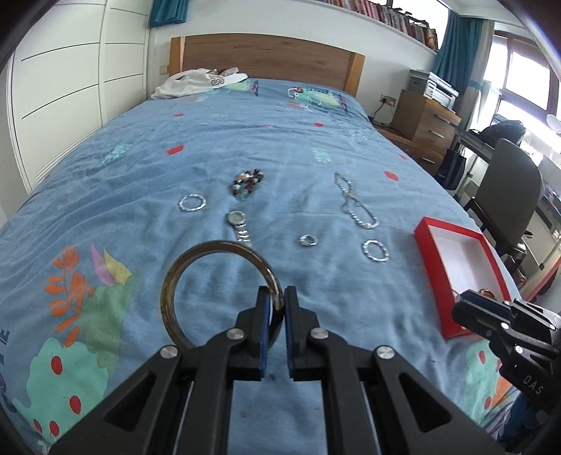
Can you see whether the watch @ x=240, y=226 or the spot at x=202, y=150 is farther from the camera?
The spot at x=202, y=150
Can you see whether the wooden headboard @ x=266, y=56 or the spot at x=247, y=128 is farther from the camera?
The wooden headboard @ x=266, y=56
Can you see whether the spot at x=212, y=157 or the spot at x=189, y=214 is farther from the camera?
The spot at x=212, y=157
Can you see whether the wooden dresser @ x=425, y=122 or the spot at x=421, y=187 is farther from the camera?
The wooden dresser @ x=425, y=122
The spot at x=377, y=82: less than 1000 millimetres from camera? Return a boolean.
False
From this vantage point, how far off is the spot at x=402, y=120? Give it in millimeters.
1466 millimetres
If you measured straight from the spot at x=402, y=120 to the spot at x=189, y=214 with a ruler, what would you get? Give it in millimeters.
1965 millimetres
